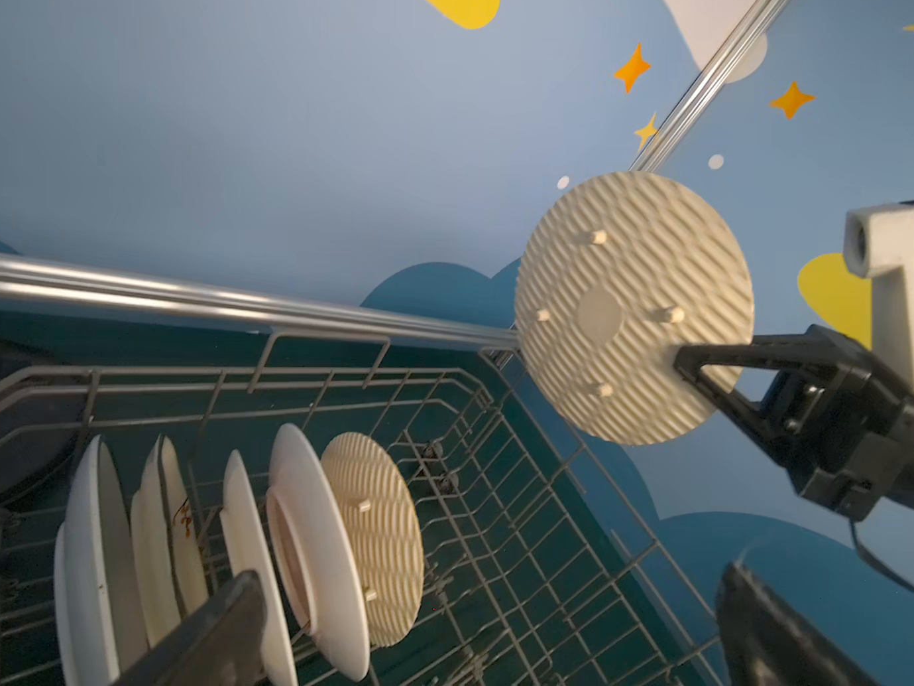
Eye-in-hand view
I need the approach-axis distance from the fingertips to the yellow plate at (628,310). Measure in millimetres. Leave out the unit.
199
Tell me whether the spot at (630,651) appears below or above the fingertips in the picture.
below
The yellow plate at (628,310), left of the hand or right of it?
right
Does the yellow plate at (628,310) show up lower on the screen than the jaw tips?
no
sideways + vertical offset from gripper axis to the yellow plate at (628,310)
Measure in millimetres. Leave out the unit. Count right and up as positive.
[91, -29]
